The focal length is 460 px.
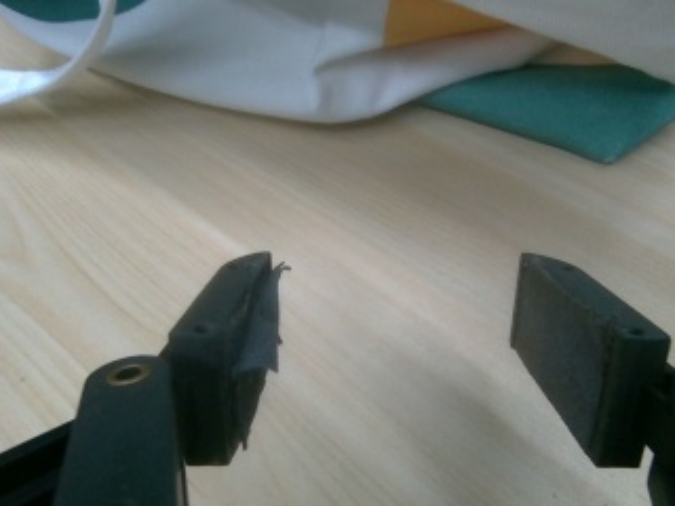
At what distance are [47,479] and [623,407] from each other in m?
0.083

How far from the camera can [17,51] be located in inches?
10.21

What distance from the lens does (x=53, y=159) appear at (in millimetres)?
212

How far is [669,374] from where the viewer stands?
67mm

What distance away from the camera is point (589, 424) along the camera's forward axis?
0.072m

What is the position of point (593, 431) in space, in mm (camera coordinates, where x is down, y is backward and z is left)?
(29, -72, -41)

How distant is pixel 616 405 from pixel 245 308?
0.061 m

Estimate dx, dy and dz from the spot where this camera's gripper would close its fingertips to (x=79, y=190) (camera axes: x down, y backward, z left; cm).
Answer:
(-3.3, -8.8, 12.4)

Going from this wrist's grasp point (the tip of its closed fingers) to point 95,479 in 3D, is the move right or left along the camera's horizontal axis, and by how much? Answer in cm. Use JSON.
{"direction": "left", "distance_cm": 3.8}

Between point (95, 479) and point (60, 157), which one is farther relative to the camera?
point (60, 157)

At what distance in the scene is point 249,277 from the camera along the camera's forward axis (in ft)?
0.286

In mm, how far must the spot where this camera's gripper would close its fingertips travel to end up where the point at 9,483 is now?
79

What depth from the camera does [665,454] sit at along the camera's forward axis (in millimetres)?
63

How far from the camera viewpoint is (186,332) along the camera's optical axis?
0.069 metres

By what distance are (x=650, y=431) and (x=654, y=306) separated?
9.4 centimetres

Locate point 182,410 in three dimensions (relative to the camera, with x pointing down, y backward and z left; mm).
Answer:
(23, -69, 23)

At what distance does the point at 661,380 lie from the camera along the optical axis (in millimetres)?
67

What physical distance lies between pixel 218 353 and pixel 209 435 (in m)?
0.014

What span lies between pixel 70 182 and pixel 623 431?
0.217 meters

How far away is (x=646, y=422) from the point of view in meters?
0.068

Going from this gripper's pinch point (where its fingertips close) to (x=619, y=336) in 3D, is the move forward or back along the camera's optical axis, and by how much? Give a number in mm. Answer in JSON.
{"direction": "back", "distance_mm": 45}

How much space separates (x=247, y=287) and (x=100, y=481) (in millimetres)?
40

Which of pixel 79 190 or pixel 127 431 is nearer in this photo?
pixel 127 431

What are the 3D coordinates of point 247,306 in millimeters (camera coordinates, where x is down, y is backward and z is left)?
(9, -80, 15)
